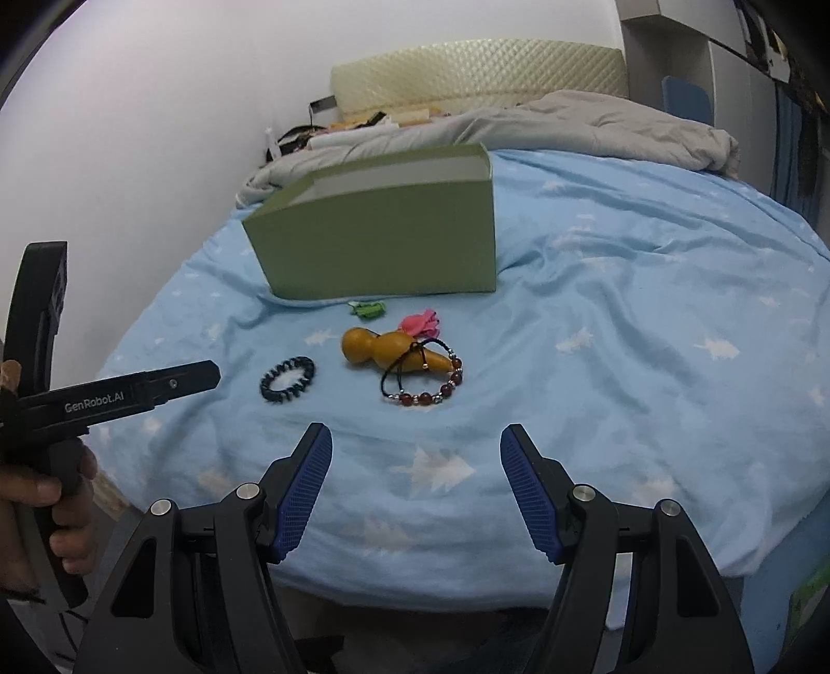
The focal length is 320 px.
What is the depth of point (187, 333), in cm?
34.6
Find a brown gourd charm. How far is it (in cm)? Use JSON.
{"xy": [389, 350], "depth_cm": 21.6}
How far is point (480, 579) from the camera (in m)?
0.136
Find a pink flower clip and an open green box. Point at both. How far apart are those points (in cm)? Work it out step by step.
Pink flower clip: at (420, 322), depth ≈ 25.4 cm
Open green box: at (384, 239), depth ≈ 26.7 cm
Offset in the image plane ≈ 8.0 cm
Depth offset = 26.7 - 25.4 = 1.3 cm
Total distance = sqrt(offset in the image plane^2 + depth offset^2) = sqrt(8.0^2 + 1.3^2) = 8.1 cm
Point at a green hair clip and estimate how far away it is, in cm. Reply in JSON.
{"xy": [369, 310], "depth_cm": 28.2}
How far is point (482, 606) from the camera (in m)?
0.134
